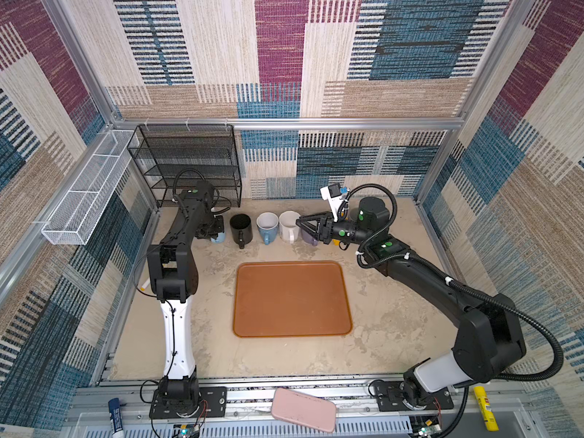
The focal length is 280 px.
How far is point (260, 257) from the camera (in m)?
1.054
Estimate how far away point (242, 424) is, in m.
0.720
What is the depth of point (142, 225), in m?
1.184
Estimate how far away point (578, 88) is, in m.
0.599
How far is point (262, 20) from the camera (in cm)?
73.8
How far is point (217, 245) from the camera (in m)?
1.075
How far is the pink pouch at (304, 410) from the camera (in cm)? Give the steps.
Edges: (272, 402), (336, 419)
Real span ≈ 16.8 cm
Span in the image = √((336 − 272)² + (419 − 402)²) = 66 px
Depth = focal length × real span ÷ span in the image = 280 × 16.8 ÷ 66 = 71.3 cm
